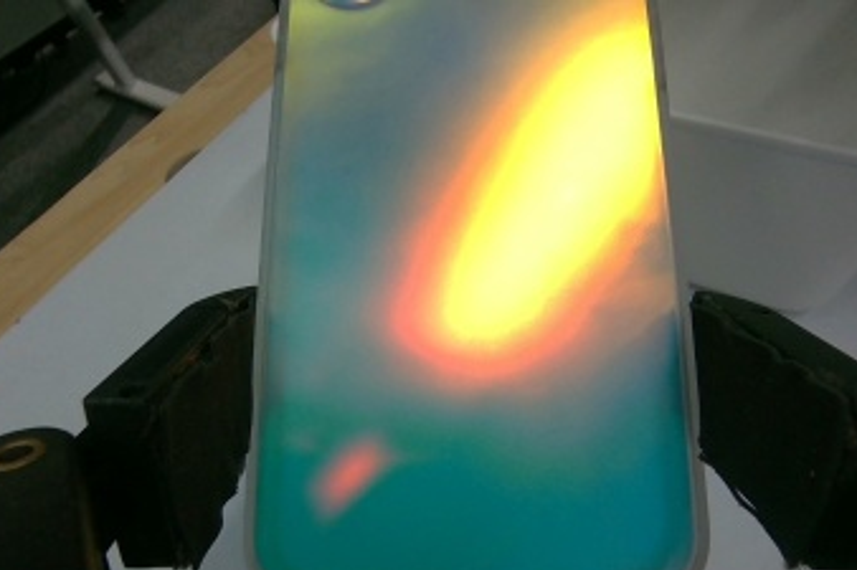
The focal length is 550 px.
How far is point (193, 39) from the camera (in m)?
1.757
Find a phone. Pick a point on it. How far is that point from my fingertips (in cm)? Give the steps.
Where the fingertips would meet: pixel (471, 336), depth ≈ 11.2 cm
Phone: pixel (475, 469), depth ≈ 7.6 cm
Forward = object depth − fingertip depth = 7.6 − 11.2 = -3.6 cm
Right of the fingertips ≈ -0.3 cm
Down from the fingertips ≈ 1.6 cm
Distance = √(forward² + right² + down²) = √((-3.6)² + (-0.3)² + 1.6²) = 4.0 cm
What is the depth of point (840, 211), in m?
0.185
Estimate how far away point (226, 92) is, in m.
0.446
